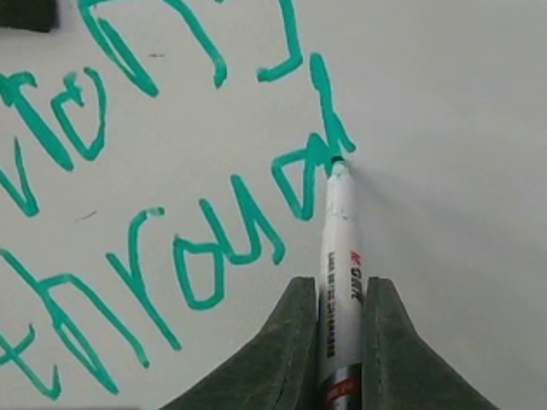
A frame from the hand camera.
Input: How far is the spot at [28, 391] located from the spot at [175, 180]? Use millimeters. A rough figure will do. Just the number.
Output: 97
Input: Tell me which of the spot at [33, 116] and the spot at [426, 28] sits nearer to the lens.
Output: spot at [426, 28]
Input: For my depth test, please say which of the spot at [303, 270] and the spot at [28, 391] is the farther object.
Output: spot at [28, 391]
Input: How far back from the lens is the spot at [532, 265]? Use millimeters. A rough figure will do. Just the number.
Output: 201
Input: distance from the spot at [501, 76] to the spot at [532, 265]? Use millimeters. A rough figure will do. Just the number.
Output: 61
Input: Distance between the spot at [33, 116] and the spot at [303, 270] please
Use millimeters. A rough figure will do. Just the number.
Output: 89
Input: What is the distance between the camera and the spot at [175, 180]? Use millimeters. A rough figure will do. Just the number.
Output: 205
